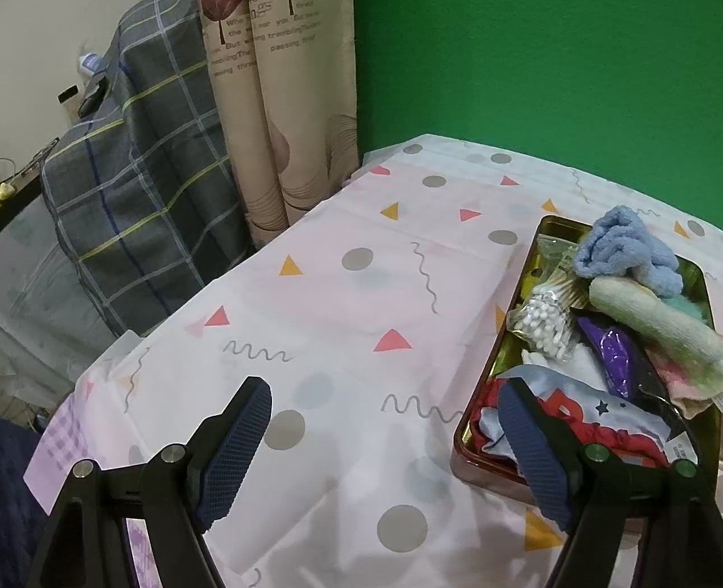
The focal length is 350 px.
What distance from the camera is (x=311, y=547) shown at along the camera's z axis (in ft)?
0.57

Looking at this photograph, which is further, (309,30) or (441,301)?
(309,30)

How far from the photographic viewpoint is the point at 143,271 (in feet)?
1.97

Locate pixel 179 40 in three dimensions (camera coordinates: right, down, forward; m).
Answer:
(-0.366, -0.489, 0.476)

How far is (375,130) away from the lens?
2.100 ft

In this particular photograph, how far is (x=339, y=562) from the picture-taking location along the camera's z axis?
0.543ft

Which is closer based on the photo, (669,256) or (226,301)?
(669,256)

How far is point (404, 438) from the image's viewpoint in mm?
217

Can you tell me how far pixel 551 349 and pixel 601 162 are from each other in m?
0.37

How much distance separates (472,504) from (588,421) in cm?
8.7

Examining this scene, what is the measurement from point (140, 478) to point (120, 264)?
669mm

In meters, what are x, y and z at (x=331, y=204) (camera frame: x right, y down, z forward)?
(-0.039, -0.113, 0.431)

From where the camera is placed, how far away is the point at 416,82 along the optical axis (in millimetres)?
517

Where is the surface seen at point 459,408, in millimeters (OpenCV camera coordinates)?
(67, 80, 225)

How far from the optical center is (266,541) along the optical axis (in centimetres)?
17.7

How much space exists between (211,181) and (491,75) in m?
0.58

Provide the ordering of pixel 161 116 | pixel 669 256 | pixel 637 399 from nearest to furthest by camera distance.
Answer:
pixel 637 399 → pixel 669 256 → pixel 161 116

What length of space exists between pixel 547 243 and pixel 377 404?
18.8 cm

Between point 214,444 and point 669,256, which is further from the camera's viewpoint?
point 669,256

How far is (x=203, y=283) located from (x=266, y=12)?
0.53 metres

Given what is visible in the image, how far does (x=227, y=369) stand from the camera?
0.28 m

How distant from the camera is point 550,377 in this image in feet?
0.59

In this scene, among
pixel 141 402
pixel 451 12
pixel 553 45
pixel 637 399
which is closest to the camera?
pixel 637 399
